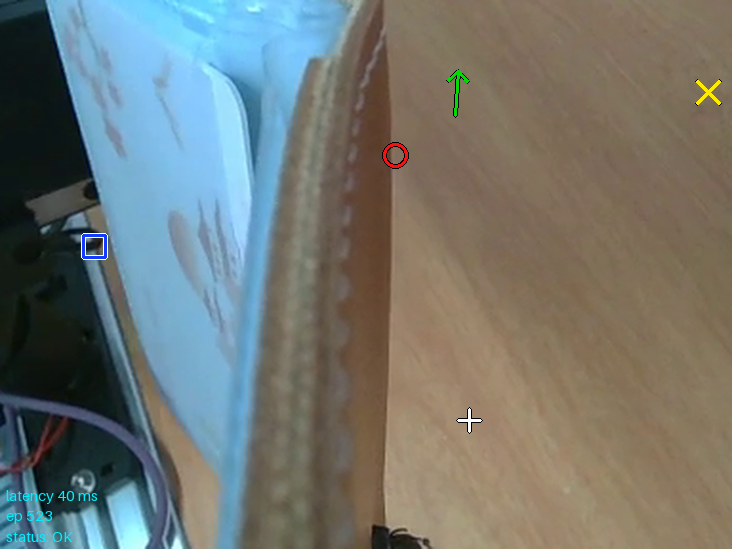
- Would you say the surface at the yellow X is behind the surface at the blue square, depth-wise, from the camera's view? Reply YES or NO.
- NO
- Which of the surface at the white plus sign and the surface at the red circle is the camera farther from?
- the surface at the red circle
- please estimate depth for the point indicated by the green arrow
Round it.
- 0.49 meters
